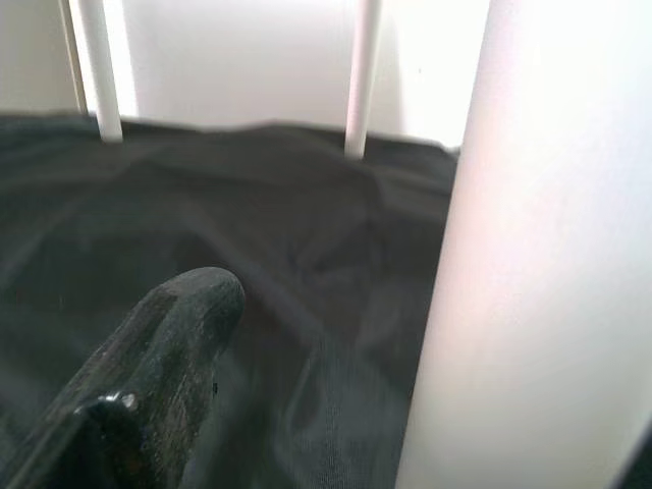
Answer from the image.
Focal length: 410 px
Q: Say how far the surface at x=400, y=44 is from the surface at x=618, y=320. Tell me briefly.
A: Best guess: 66.5 cm.
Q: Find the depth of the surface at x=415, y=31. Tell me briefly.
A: Approximately 63.7 cm.
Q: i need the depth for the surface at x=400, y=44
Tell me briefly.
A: Close to 64.4 cm.
